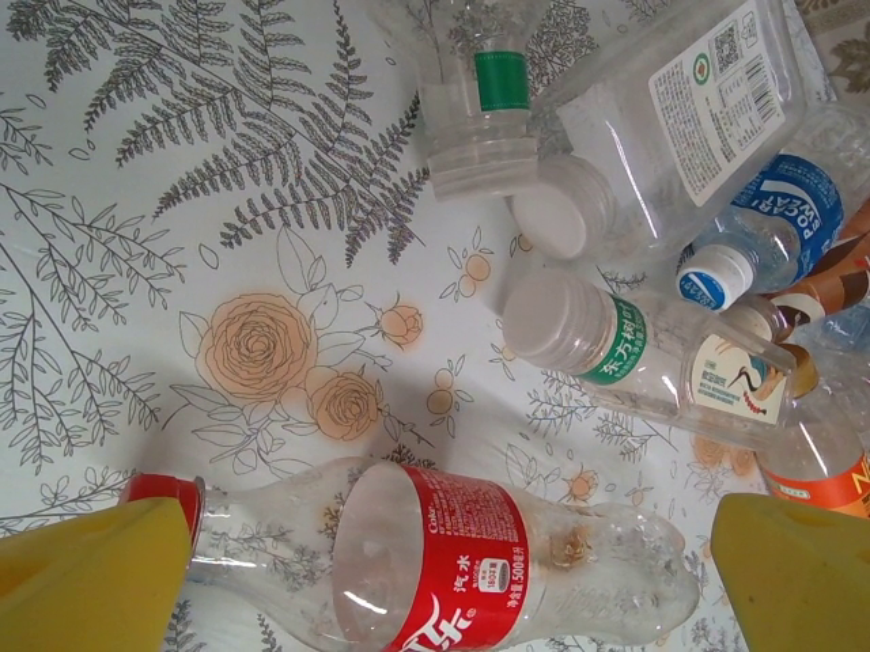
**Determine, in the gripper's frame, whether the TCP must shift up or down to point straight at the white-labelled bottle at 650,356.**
down

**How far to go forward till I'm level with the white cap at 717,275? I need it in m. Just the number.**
0.176

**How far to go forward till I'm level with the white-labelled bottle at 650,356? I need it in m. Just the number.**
0.126

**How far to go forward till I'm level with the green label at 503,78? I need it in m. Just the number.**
0.127

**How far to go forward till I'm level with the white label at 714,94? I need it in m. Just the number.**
0.185

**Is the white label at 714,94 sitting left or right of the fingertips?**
right

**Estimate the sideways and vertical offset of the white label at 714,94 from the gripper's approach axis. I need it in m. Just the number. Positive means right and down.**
[0.119, -0.063]

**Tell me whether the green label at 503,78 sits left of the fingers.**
No.

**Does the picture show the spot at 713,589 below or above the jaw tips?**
Below.

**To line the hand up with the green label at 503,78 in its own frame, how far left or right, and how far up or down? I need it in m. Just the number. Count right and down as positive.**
[0.019, -0.070]

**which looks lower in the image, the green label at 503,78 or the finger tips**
The finger tips.

